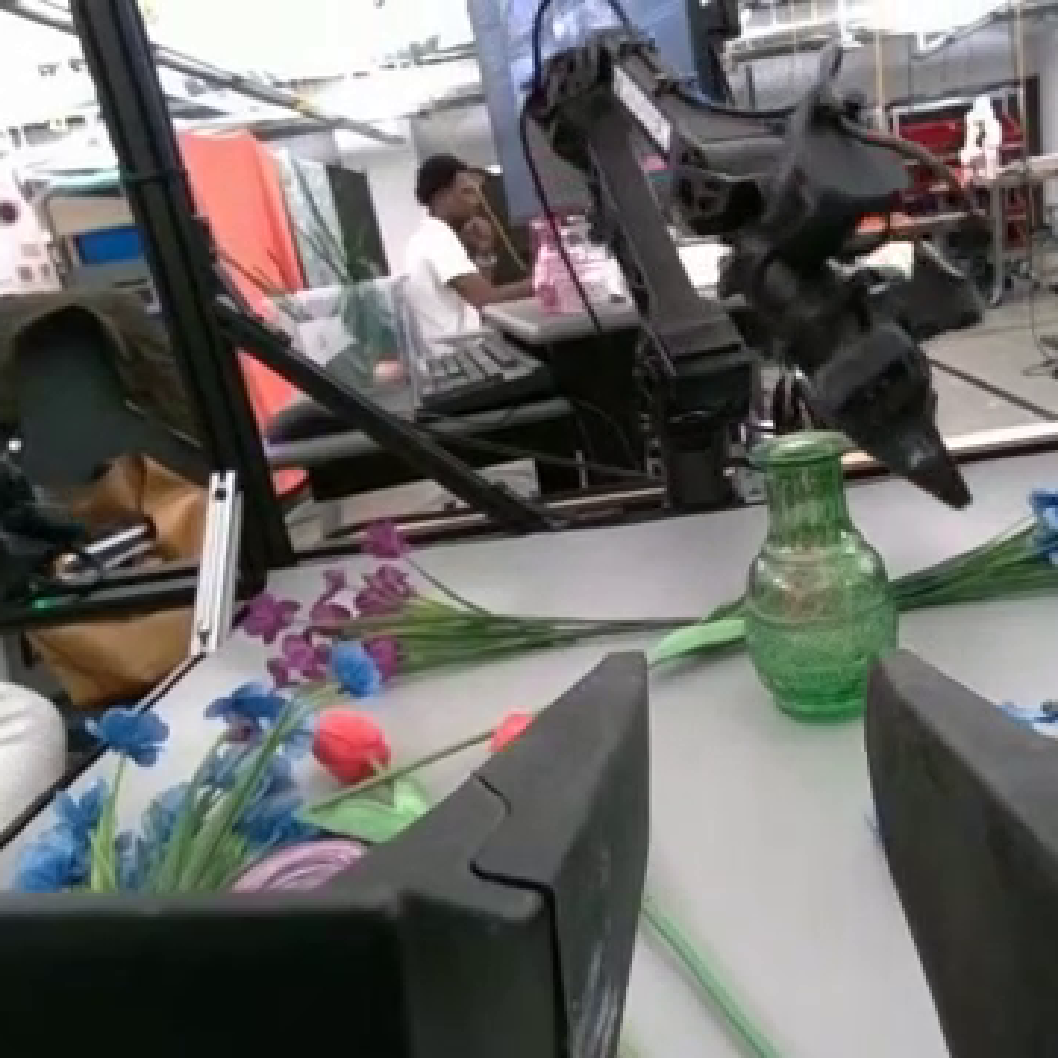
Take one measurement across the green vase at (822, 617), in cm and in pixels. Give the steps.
Real size ~ 14.0 cm
Opposite edges: (822, 433), (822, 718)
Size in pixels = 718 - 433 = 285 px
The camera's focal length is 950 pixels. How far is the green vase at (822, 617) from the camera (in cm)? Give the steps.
Depth = focal length * real size / size in pixels = 950 * 14.0 / 285 = 46.7 cm
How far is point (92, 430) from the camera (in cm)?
156.5
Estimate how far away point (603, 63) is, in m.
0.72
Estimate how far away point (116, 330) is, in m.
1.63
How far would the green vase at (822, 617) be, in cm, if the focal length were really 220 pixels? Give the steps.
Depth = focal length * real size / size in pixels = 220 * 14.0 / 285 = 10.8 cm
